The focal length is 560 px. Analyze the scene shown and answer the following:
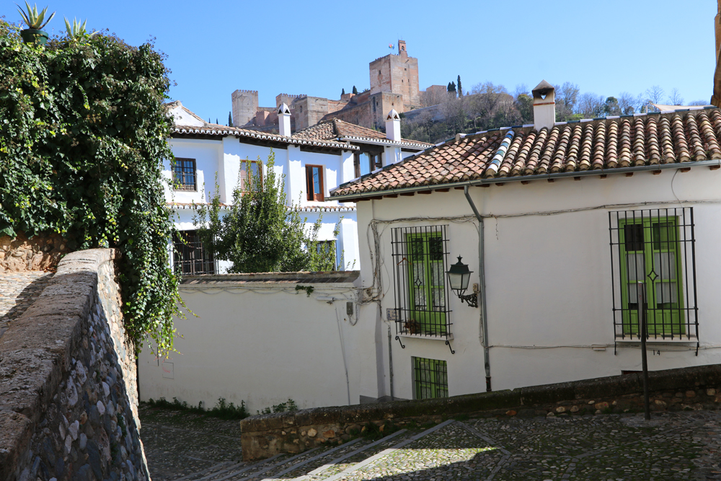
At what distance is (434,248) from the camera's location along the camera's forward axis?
9148mm

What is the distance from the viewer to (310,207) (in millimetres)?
19000

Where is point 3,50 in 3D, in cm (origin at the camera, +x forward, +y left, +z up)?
(607, 390, 208)

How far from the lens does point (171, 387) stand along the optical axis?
39.7 ft

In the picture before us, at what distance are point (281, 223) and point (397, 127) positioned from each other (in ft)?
39.7

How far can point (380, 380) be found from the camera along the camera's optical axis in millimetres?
9500

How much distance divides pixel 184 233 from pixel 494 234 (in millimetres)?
10788

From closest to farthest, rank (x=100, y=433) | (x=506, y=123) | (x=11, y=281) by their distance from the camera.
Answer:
(x=100, y=433) < (x=11, y=281) < (x=506, y=123)

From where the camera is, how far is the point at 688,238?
7500 millimetres

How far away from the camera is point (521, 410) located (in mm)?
6410

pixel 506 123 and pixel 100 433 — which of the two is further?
pixel 506 123

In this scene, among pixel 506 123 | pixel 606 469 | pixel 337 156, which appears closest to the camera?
pixel 606 469

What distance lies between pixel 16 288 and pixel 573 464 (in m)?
5.46

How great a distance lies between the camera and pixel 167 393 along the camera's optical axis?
40.0ft

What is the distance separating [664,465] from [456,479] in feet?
5.63

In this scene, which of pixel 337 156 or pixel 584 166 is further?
pixel 337 156

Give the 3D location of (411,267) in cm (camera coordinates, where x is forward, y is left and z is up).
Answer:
(933, -85, -45)

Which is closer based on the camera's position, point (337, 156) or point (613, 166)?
point (613, 166)

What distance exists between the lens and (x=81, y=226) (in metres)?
6.79

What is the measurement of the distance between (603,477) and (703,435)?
1.39m

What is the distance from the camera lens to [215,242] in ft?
45.5

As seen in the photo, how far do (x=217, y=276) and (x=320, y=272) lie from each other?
2566 millimetres

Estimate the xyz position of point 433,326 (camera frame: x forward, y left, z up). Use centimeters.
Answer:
(914, -120, -141)
